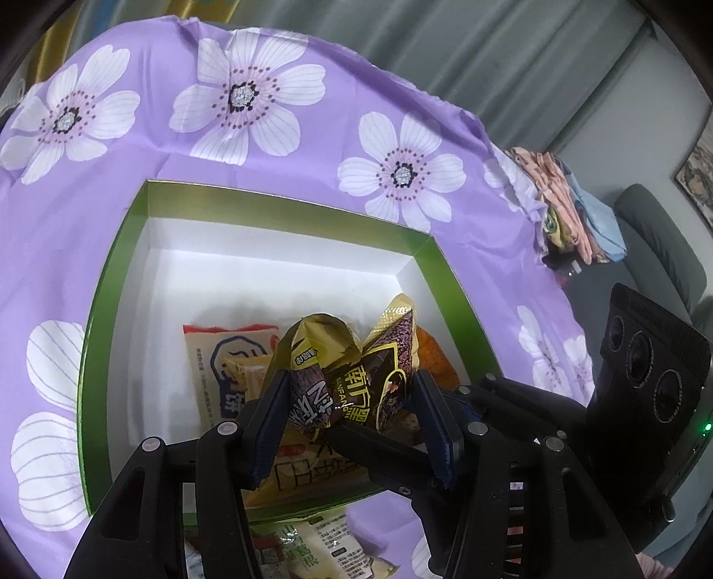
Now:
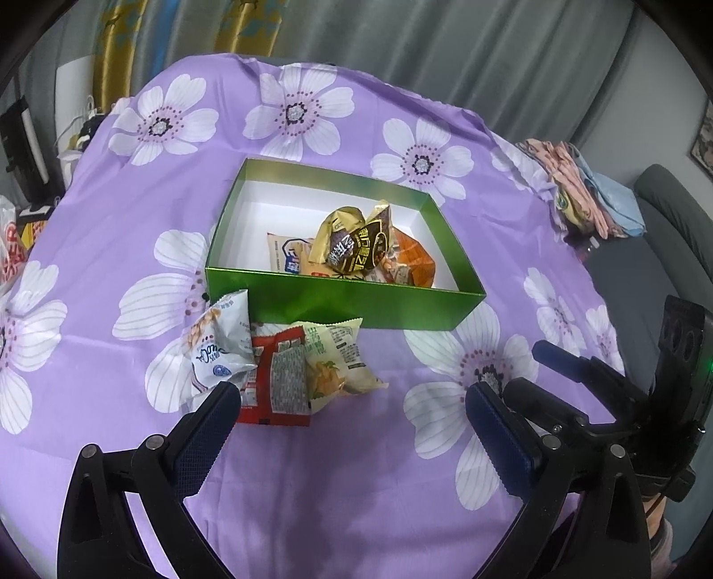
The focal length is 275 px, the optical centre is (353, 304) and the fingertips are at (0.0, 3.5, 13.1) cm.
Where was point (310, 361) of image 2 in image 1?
[300, 574]
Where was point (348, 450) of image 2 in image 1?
out of view
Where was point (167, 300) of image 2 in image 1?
[62, 466]
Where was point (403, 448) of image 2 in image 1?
out of view
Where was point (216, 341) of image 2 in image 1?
out of view
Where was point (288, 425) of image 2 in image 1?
out of view
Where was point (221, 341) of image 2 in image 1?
out of view
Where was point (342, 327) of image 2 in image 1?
[333, 521]
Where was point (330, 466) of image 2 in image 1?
out of view
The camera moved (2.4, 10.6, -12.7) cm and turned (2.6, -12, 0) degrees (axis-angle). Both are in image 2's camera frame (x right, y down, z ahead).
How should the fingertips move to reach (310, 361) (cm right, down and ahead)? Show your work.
Match in image 1: (300, 574)
Lens distortion: too large to triangulate
Estimated depth ≈ 21.7 cm
Right of the camera = (x − centre x) × depth ÷ focal length = (310 − 353) × 21.7 ÷ 275 = -3.4 cm
Down from the camera = (y − centre y) × depth ÷ focal length = (361 − 304) × 21.7 ÷ 275 = 4.5 cm
From the fingertips = (right, down, depth) − fingertips = (-3.4, 4.5, 21.7) − (0.0, 3.5, 13.1) = (-3.4, 1.0, 8.6) cm
Would the fingertips close on that exact spot? no
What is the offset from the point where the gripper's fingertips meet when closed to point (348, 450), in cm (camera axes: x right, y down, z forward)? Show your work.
Match in image 1: out of view, so can't triangulate
Estimated depth ≈ 19.8 cm
Right of the camera ≈ -0.4 cm
Down from the camera ≈ 11.8 cm
From the fingertips = (right, down, depth) − fingertips = (-0.4, 11.8, 19.8) − (0.0, 3.5, 13.1) = (-0.4, 8.3, 6.7) cm
Would the fingertips close on that exact spot? no
